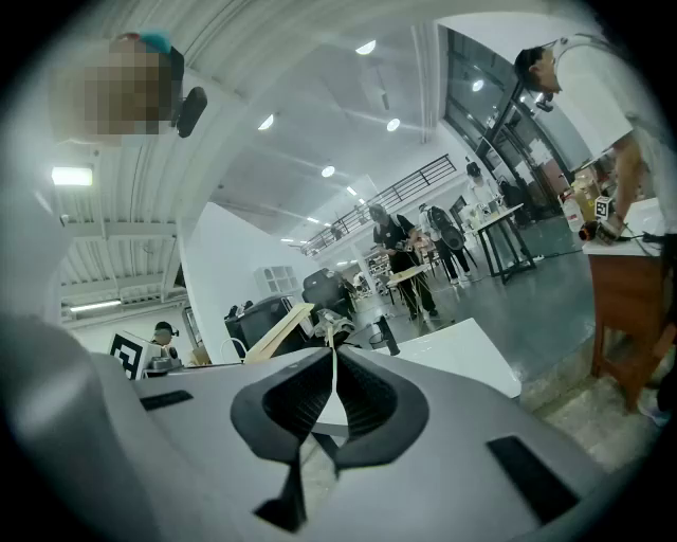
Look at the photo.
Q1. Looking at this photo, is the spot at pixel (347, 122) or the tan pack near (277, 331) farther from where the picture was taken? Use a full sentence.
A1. From the camera's viewpoint, the farther of the spot at pixel (347, 122) and the tan pack near (277, 331) is the spot at pixel (347, 122).

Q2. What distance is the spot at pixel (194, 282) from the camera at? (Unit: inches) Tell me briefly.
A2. The depth of the spot at pixel (194, 282) is 59.0 in.

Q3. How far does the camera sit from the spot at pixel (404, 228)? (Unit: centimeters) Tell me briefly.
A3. The spot at pixel (404, 228) sits 198.2 cm from the camera.

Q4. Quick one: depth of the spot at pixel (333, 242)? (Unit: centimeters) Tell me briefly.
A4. The depth of the spot at pixel (333, 242) is 743.2 cm.

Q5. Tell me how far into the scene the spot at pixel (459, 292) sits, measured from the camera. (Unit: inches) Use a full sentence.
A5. Measured from the camera, the spot at pixel (459, 292) is 82.0 in away.

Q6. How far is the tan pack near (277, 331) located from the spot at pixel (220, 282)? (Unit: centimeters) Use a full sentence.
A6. The actual distance between the tan pack near (277, 331) and the spot at pixel (220, 282) is close to 284.7 cm.

